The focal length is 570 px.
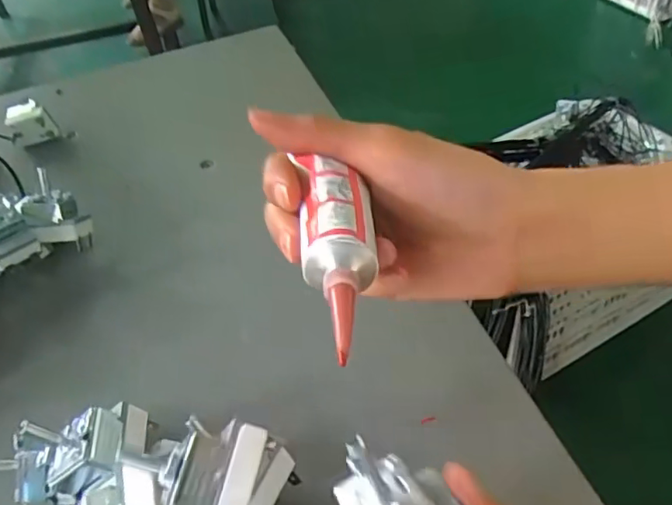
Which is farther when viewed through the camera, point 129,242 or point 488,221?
point 129,242

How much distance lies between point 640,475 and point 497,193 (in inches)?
49.18

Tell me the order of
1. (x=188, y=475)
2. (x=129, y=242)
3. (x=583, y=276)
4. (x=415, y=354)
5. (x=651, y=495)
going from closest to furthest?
(x=188, y=475), (x=583, y=276), (x=415, y=354), (x=129, y=242), (x=651, y=495)

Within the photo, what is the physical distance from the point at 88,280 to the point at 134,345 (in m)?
0.075

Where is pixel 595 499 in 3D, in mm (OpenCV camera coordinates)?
(120, 114, 264)

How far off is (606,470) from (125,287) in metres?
1.211

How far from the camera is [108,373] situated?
352 mm

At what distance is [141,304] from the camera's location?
39.1 cm

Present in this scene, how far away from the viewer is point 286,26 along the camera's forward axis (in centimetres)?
272.0

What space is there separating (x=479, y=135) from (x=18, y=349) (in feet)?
8.882

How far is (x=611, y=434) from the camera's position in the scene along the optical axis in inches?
49.29

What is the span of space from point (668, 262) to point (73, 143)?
50.4 centimetres

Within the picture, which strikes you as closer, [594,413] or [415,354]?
[415,354]

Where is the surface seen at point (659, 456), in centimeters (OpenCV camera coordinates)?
(68.6, 43.2, 121.3)

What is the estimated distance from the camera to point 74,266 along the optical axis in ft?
1.368

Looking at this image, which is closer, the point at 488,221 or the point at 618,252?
the point at 488,221

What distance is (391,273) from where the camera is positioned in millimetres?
211

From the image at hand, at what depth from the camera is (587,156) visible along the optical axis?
1094mm

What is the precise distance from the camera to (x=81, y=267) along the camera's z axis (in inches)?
16.35

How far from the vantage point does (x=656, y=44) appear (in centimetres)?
201.4

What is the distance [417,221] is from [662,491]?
125.6 centimetres

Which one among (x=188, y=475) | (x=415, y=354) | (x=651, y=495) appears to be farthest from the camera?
(x=651, y=495)

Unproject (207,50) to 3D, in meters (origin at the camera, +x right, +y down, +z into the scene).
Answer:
(-0.140, -0.220, 0.625)
